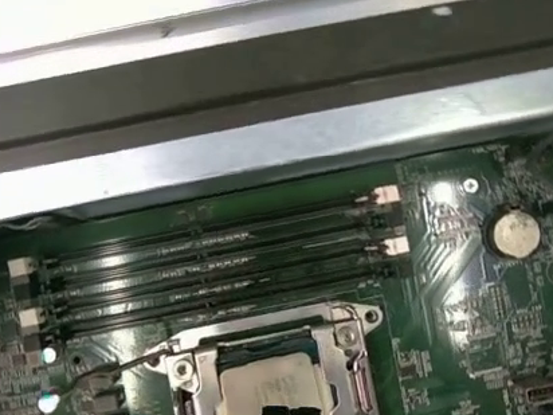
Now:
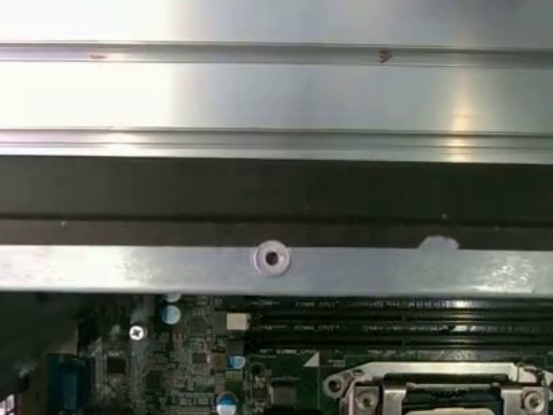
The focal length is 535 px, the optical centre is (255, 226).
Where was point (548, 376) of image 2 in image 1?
[360, 309]
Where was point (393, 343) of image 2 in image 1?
[201, 307]
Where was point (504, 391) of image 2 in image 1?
[314, 332]
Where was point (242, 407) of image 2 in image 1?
[70, 399]
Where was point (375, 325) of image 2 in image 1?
[180, 293]
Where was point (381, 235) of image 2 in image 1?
moved
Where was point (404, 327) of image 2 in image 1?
[209, 289]
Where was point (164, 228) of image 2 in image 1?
moved
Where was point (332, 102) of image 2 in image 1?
hidden
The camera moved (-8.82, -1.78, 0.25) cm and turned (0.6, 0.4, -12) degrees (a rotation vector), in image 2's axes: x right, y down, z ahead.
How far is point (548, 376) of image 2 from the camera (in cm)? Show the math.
In image 1: (360, 309)
Lens distortion: small
With the camera's turn undone = (360, 309) rotated by (-0.6, -0.4, 12) degrees = (336, 334)
Disparity in x = 336 - 548 = -212 px
Pixels from centre = 336 - 255 = 81 px
Depth = (focal length · move right - pixels from centre · move ahead) / disparity = (535 · (-8.82) - 81 · 0.25) / (-212) = (-4718.7 - 20.25) / (-212) = -4738.95 / (-212) = 22.4 cm
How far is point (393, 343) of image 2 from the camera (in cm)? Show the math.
In image 1: (201, 307)
Lens distortion: small
With the camera's turn undone = (201, 307) rotated by (-0.6, -0.4, 12) degrees = (181, 299)
Disparity in x = 181 - 393 = -212 px
Pixels from centre = 181 - 255 = -74 px
Depth = (focal length · move right - pixels from centre · move ahead) / disparity = (535 · (-8.82) - (-74) · 0.25) / (-212) = (-4718.7 - (-18.5)) / (-212) = -4700.2 / (-212) = 22.2 cm
